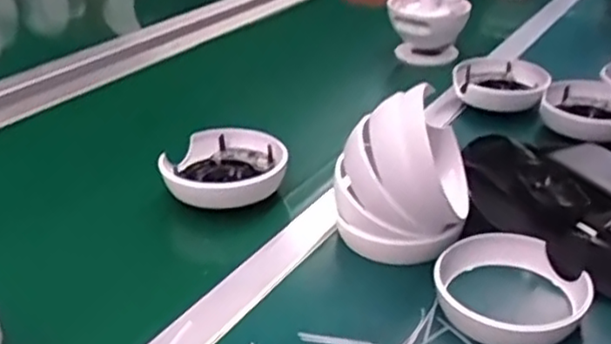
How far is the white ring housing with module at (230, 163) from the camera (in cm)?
65.1
